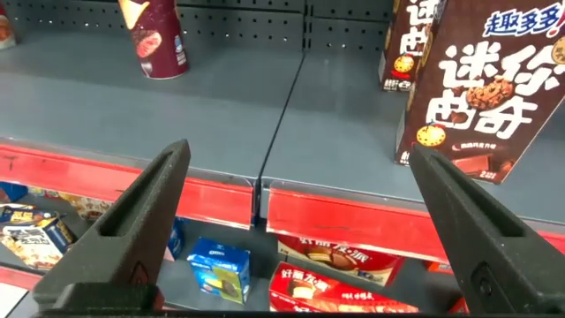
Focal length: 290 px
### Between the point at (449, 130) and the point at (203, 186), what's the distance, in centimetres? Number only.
20.7

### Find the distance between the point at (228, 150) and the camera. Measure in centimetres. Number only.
27.7

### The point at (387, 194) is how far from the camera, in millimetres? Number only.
232

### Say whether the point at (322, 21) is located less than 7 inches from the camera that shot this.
No

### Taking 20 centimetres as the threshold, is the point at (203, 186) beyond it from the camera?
Yes

